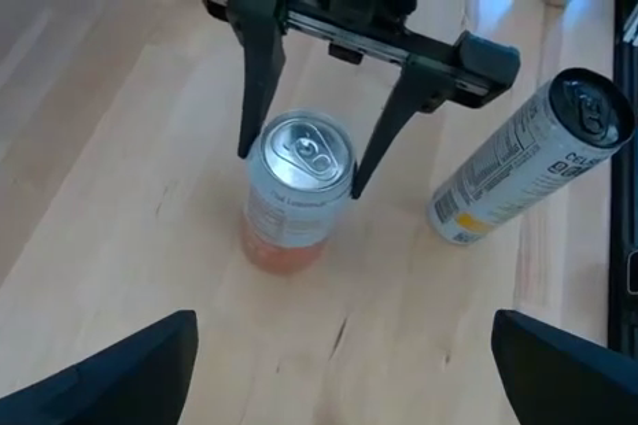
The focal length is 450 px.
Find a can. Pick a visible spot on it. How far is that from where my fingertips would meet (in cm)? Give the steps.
Where the fingertips would meet: at (340, 329), depth ≈ 11.0 cm
Can: at (571, 125), depth ≈ 24.6 cm
Ahead = object depth − fingertip depth = 24.6 − 11.0 = 13.6 cm
Right of the fingertips ≈ 14.2 cm
Down from the fingertips ≈ -9.0 cm
Distance = √(ahead² + right² + down²) = √(13.6² + 14.2² + (-9.0)²) = 21.6 cm
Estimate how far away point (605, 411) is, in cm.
7.0
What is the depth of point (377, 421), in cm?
32.3
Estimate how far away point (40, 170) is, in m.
0.34
